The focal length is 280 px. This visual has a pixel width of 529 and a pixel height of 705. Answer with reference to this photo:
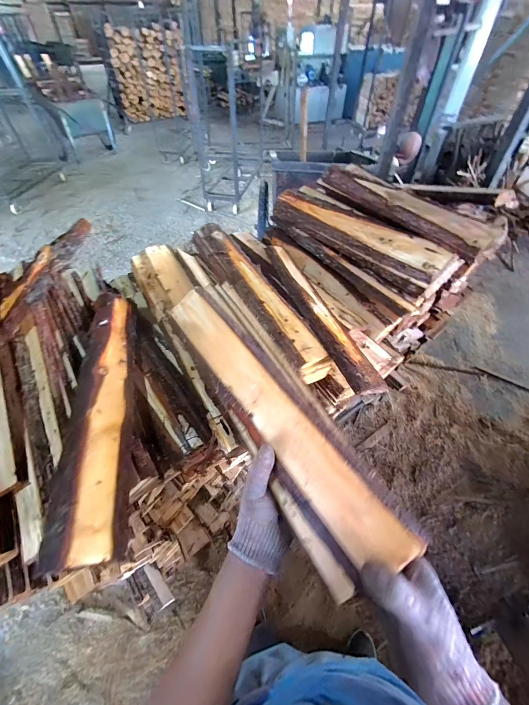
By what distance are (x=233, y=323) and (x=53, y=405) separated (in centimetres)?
30.3

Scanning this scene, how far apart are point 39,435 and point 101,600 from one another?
3.752ft

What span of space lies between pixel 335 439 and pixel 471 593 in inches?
52.10

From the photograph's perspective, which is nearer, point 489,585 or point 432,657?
point 432,657

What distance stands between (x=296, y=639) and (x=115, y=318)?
4.340 feet

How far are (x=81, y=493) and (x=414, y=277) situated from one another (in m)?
0.673

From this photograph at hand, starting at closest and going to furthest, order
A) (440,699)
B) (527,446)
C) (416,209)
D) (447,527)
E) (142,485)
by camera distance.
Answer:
(440,699) → (142,485) → (416,209) → (447,527) → (527,446)

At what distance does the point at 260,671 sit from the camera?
1.423 feet

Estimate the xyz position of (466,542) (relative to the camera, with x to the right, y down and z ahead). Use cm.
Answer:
(87.9, 82.8, 122.7)

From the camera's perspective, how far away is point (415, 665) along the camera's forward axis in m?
0.264

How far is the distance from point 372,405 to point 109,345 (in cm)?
153.5

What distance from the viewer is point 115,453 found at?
1.300ft

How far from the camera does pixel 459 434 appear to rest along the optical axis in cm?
154.0

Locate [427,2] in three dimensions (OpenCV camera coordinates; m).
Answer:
(0.435, -0.932, 0.750)

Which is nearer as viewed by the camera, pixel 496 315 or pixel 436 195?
pixel 436 195

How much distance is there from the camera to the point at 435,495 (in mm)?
1362

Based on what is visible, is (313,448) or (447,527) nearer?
(313,448)

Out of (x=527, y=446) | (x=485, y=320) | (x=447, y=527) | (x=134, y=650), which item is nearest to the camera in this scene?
(x=134, y=650)

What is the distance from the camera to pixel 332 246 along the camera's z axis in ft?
2.354

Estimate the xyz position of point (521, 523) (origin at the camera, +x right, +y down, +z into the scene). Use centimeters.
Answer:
(115.1, 76.8, 126.5)

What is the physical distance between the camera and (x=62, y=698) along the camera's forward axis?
0.943 meters

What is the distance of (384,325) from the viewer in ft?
1.964

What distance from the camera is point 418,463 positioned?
4.733 feet
